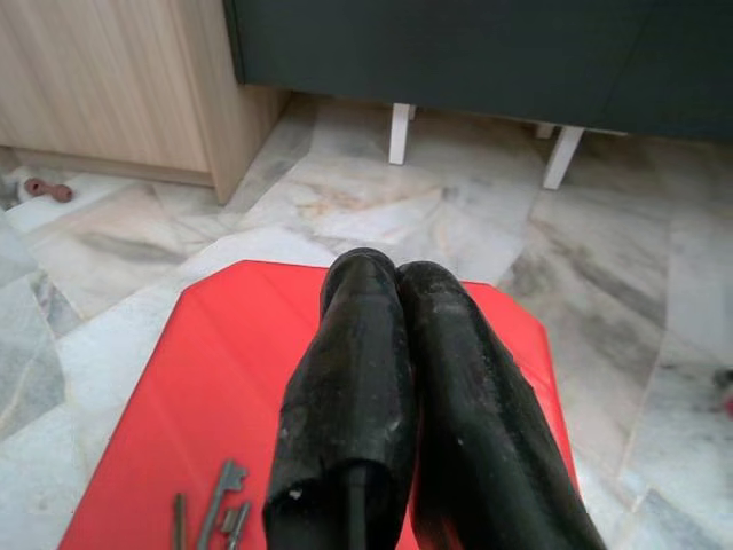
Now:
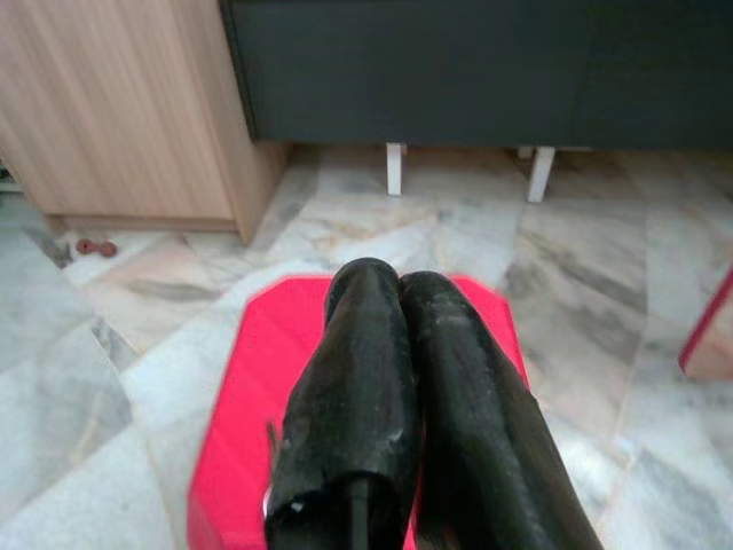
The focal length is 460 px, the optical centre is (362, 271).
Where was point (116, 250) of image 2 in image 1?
[72, 195]
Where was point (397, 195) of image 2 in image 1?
[399, 164]
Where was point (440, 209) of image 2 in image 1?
[445, 185]
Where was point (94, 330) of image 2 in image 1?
[34, 286]
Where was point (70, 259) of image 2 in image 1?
[17, 200]
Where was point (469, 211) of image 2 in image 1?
[476, 191]
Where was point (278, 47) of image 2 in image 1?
out of view
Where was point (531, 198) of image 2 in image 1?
[548, 184]
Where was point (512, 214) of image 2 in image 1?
[524, 200]
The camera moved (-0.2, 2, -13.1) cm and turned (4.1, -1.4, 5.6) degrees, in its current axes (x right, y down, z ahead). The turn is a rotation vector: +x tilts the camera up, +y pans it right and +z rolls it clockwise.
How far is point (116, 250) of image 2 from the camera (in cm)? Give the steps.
Match in image 1: (72, 195)
Lens distortion: small
With the camera's turn undone = (72, 195) rotated by (-4.1, 1.4, -5.6) degrees = (85, 257)
Parallax in x = 85 - 116 = -31 px
Pixels from centre = 85 - 362 = -277 px
Depth = (focal length · move right - pixels from centre · move ahead) / parallax = (460 · (-0.2) - (-277) · (-13.1)) / (-31) = (-92 - 3628.7) / (-31) = -3720.7 / (-31) = 120.0 cm
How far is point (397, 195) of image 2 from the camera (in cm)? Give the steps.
Match in image 1: (399, 164)
Lens distortion: small
With the camera's turn undone = (399, 164) rotated by (-4.1, 1.4, -5.6) degrees = (401, 194)
Parallax in x = 401 - 397 = 4 px, too small to triangulate
Depth by eye ≈ 131.9 cm
